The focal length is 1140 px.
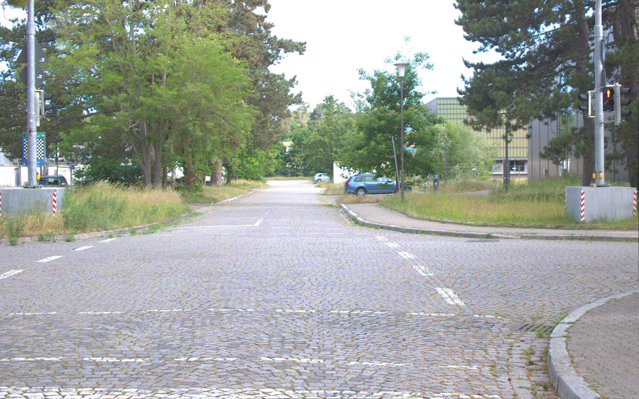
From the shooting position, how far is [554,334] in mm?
11160

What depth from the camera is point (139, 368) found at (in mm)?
8942

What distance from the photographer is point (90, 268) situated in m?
17.8

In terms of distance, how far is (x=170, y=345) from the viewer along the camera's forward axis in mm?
9899

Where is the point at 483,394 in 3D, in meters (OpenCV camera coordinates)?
(1.19, 1.42, 8.18)

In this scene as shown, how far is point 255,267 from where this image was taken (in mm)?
17498

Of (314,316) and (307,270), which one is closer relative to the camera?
(314,316)

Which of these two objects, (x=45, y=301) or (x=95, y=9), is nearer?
(x=45, y=301)

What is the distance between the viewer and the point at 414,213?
37173 mm

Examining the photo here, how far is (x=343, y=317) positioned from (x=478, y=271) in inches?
213

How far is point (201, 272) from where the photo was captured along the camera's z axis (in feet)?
55.4

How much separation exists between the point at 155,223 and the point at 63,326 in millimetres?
21106

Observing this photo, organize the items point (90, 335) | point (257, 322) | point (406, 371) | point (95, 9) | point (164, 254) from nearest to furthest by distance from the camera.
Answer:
point (406, 371)
point (90, 335)
point (257, 322)
point (164, 254)
point (95, 9)

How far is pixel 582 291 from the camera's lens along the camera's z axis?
14.7 metres

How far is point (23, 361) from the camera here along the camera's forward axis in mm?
9208

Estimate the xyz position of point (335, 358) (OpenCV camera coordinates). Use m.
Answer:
(0.15, 1.35, 9.45)

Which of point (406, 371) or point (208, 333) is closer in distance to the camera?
point (406, 371)

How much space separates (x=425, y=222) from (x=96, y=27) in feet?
115

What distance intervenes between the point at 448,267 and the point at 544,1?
25.9 meters

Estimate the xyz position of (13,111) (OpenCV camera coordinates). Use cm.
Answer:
(-1667, -455, 6254)

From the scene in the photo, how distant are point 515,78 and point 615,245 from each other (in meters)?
20.4

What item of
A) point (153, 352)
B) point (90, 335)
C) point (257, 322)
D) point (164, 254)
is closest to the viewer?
point (153, 352)

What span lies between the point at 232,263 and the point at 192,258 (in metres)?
1.71
